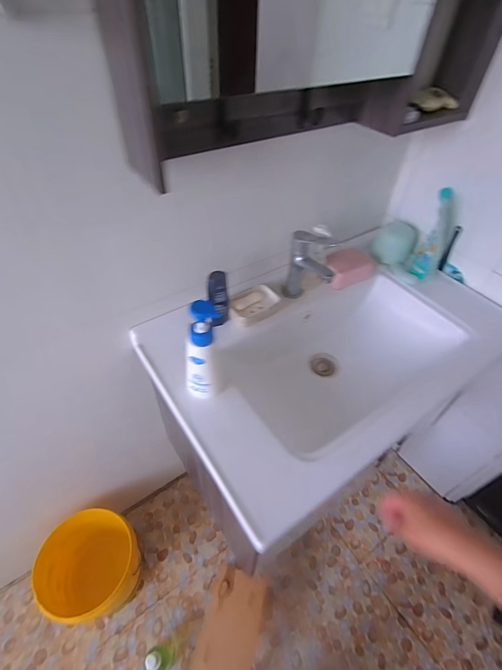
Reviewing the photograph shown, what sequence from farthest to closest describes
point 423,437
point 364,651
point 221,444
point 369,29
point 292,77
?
point 292,77, point 423,437, point 364,651, point 369,29, point 221,444

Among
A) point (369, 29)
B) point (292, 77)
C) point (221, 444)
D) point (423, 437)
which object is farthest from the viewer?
point (292, 77)

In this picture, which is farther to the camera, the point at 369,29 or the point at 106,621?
the point at 106,621

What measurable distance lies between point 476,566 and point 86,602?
3.818 ft

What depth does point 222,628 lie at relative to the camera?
89.1cm

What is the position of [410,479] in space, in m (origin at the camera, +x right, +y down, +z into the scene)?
(0.636, 0.579, 1.378)

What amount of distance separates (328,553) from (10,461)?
119.0 centimetres

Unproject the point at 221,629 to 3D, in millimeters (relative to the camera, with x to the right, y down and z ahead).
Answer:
(-77, 760, 891)

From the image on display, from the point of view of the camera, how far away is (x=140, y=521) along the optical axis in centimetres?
122.9

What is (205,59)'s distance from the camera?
1452 mm

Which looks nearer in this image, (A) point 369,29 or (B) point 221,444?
(B) point 221,444

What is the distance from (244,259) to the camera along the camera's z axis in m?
1.156

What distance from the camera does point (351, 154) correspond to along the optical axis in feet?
2.968

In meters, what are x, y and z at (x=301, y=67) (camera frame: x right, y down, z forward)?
(0.207, -1.091, 1.408)

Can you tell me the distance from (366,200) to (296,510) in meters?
0.843

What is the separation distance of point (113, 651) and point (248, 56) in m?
2.200

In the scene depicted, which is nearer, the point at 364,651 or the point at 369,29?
the point at 369,29

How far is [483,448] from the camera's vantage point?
43.38 inches

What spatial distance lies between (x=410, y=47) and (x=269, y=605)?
1.562m

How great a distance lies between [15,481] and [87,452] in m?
0.282

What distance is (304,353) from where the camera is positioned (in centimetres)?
87.4

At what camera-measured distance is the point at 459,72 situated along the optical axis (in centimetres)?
73.8

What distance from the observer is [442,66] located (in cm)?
76.0
